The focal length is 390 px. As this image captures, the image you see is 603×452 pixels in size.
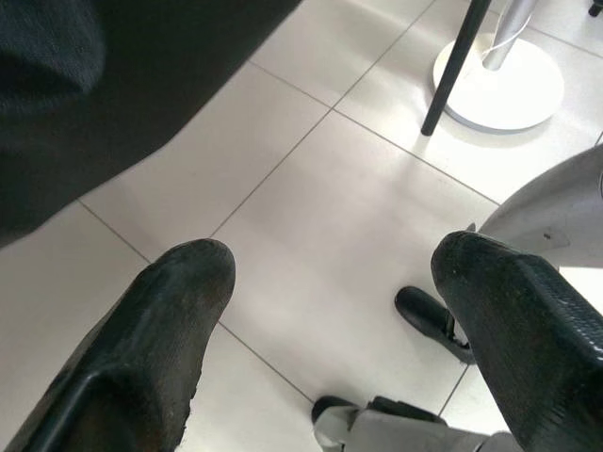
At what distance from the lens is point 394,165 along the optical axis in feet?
2.83

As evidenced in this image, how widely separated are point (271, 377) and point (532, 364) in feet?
2.15

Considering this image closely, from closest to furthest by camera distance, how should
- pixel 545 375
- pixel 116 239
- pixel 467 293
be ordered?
1. pixel 545 375
2. pixel 467 293
3. pixel 116 239

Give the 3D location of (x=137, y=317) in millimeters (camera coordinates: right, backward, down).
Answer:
(-28, -64, 15)

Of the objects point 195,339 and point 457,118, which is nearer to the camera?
point 195,339

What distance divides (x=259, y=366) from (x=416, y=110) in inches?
26.23

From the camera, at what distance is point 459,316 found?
92 mm

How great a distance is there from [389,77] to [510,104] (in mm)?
289

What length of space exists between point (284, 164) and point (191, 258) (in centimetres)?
81.2

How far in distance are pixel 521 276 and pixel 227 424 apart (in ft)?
2.19

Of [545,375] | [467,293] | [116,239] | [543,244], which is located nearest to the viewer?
[545,375]

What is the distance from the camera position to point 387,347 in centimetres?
68.8

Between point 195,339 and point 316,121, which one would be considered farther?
point 316,121

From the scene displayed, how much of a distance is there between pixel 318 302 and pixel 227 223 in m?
0.26

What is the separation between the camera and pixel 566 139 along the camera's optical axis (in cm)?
85.3

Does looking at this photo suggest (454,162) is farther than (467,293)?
Yes

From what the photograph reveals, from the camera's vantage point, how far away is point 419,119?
35.22 inches

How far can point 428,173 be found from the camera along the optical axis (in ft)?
2.79

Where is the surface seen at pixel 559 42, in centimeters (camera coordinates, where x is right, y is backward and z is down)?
(67.0, -100.5, -48.4)

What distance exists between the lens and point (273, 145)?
2.951 feet

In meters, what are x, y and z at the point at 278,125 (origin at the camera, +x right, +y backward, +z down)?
(-0.064, -0.928, -0.243)

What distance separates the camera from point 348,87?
3.106ft

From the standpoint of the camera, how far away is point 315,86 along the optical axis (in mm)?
954
